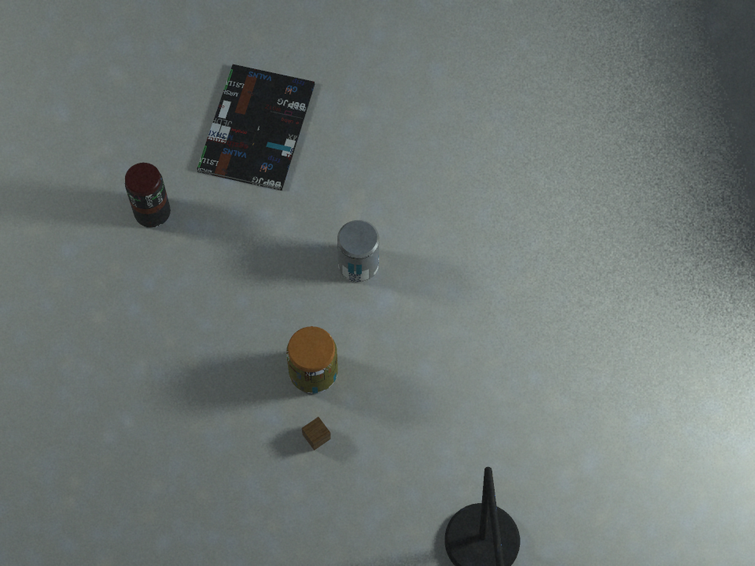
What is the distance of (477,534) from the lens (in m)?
2.400

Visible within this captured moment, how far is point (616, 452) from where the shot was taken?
2.480m

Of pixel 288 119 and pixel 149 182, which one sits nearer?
pixel 149 182

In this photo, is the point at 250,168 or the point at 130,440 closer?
the point at 130,440

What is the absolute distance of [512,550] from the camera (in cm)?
238.9

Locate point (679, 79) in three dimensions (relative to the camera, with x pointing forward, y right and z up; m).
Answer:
(2.798, 0.585, 0.396)

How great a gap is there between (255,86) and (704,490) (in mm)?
1123

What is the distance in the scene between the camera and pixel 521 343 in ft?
8.409

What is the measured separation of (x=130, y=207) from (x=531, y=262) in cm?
74.6

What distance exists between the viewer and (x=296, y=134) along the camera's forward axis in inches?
107.33

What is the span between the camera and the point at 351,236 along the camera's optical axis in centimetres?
252.6

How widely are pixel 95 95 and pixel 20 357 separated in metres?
0.548

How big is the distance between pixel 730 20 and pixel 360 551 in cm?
129.3

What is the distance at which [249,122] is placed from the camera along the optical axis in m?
2.736

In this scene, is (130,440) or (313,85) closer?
(130,440)

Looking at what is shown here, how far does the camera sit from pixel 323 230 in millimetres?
2654

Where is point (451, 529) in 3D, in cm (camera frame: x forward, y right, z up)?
(240.3, 12.3, -41.1)
